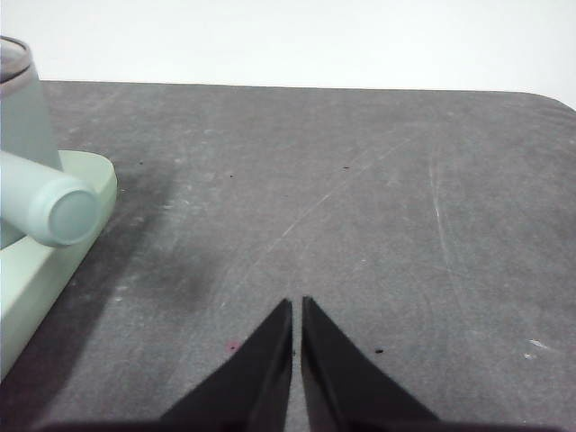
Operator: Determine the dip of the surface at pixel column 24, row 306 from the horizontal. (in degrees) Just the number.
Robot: 90
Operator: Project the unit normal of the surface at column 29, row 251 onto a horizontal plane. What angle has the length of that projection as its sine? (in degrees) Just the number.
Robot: 2
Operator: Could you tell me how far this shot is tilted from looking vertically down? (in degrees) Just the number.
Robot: 55
